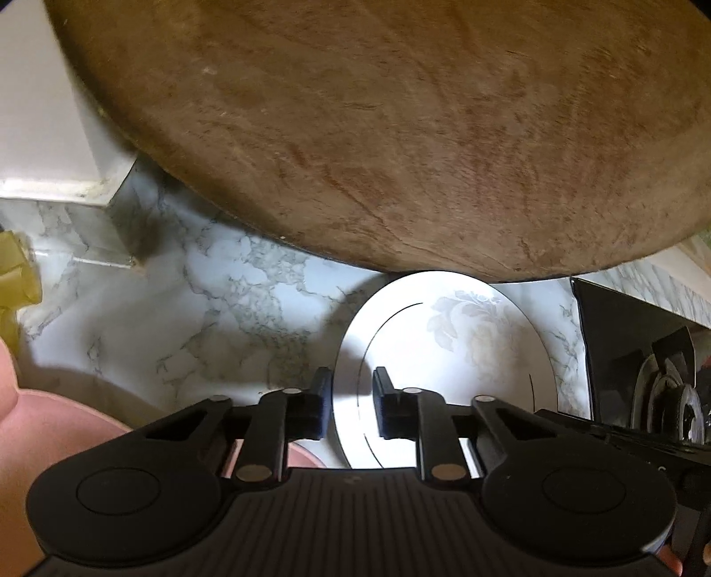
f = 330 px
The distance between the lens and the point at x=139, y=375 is 14.9cm.
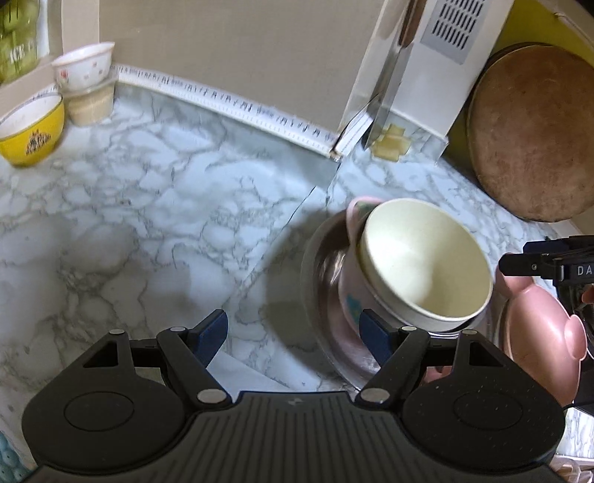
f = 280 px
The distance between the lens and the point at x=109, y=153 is 30.6cm.
